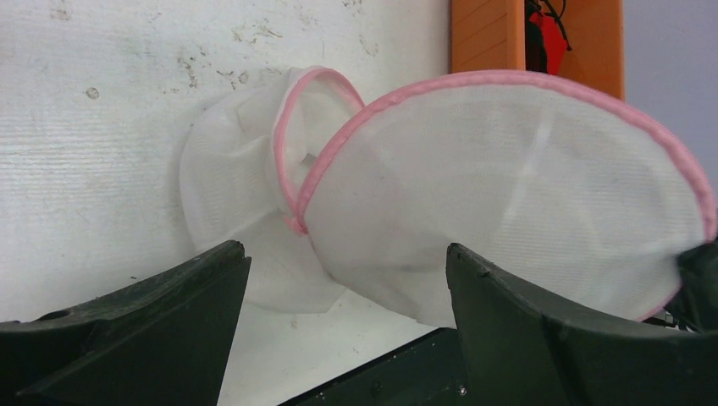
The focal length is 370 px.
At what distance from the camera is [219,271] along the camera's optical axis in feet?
0.39

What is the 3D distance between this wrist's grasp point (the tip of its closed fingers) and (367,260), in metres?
0.02

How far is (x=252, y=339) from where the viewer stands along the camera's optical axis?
0.912 ft

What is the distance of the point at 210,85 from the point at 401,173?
0.613ft

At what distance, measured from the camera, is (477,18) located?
0.38 m

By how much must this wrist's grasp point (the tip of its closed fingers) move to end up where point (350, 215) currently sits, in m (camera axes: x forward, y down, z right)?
(0.011, -0.014, 0.002)

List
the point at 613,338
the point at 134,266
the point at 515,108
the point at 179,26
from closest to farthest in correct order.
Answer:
the point at 613,338 < the point at 515,108 < the point at 134,266 < the point at 179,26

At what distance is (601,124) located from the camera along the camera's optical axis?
129mm

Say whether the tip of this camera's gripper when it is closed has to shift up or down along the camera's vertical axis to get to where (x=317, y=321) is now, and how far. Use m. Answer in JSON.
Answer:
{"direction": "down", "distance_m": 0.081}

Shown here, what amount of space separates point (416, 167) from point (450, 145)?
0.02 m

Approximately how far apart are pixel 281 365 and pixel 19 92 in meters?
0.25

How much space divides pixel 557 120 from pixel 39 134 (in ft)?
0.87

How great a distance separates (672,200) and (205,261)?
0.17 meters

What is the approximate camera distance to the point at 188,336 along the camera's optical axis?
98 mm

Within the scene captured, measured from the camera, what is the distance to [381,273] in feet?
0.55

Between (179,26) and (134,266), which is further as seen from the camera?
(179,26)

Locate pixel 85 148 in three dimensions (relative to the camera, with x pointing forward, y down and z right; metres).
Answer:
(0.219, -0.036, -0.164)

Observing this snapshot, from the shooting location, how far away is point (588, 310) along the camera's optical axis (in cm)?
8.1

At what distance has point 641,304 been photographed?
15.5 centimetres

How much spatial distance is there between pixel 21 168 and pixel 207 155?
0.319 ft

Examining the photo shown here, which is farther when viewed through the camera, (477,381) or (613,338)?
(477,381)

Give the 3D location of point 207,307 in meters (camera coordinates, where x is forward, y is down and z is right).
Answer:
(0.110, 0.030, -0.045)

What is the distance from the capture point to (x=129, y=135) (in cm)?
23.4

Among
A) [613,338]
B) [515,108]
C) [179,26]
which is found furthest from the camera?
[179,26]

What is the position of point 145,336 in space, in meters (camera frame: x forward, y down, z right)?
(0.079, 0.028, -0.046)

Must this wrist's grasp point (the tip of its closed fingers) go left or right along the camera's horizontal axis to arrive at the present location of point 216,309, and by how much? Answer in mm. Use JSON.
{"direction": "left", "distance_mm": 40}

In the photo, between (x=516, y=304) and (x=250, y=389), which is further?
(x=250, y=389)
